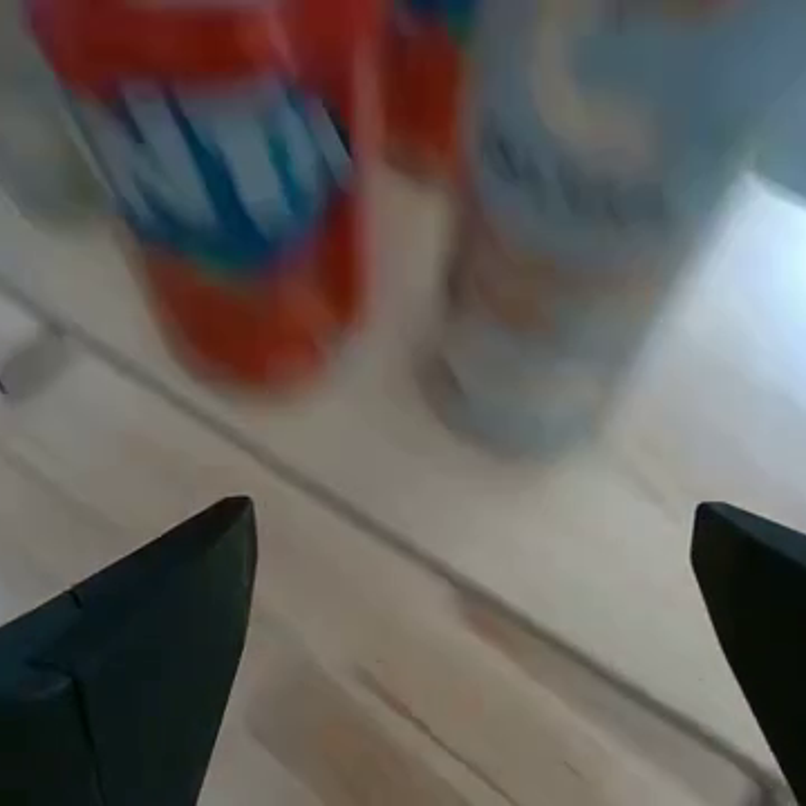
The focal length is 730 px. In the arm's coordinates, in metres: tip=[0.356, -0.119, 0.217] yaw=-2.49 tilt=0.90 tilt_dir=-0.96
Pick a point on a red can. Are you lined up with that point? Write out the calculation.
Red can: pixel (220, 88)
Going straight down, the gripper lands at: (421, 727)
Offset right in the picture ≈ -0.045 m
Offset up in the picture ≈ 0.063 m
Picture right, in the arm's axes = (cos(yaw), sin(yaw)) = (cos(-2.49), sin(-2.49)) = (-0.795, -0.606)
Picture up, in the arm's axes = (-sin(yaw), cos(yaw)) = (0.606, -0.795)
Move = offset right × picture right + offset up × picture up = -0.045 × (-0.795, -0.606) + 0.063 × (0.606, -0.795) = (0.074, -0.023) m
Goal = tip + move = (0.356, -0.119) + (0.074, -0.023) = (0.430, -0.142) m
Distance to move = √(0.074² + (-0.023)²) = 0.077 m
Lined up (within 0.02 m)? 0.077 ≥ 0.02, so no
